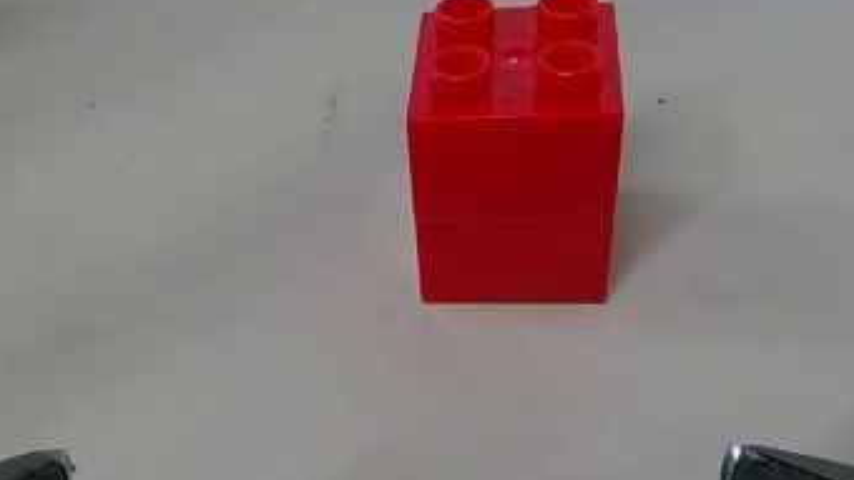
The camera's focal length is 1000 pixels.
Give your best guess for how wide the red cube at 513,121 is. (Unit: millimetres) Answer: 29 millimetres
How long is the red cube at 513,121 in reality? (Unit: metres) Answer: 0.044 metres
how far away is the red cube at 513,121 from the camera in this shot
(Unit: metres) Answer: 0.136 metres
